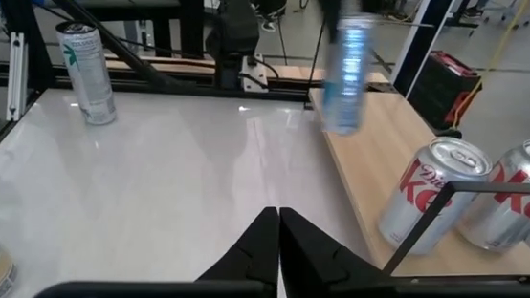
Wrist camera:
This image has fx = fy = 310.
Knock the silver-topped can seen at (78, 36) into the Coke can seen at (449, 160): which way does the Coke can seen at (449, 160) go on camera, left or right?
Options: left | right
right
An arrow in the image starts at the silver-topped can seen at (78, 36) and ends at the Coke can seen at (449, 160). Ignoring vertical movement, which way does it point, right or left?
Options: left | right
right
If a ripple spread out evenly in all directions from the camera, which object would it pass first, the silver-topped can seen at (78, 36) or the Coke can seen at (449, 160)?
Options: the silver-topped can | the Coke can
the Coke can
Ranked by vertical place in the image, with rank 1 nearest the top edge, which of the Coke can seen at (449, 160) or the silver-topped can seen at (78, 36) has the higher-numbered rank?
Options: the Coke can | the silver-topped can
the Coke can
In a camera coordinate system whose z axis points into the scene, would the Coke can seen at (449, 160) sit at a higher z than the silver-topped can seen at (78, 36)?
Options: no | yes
no
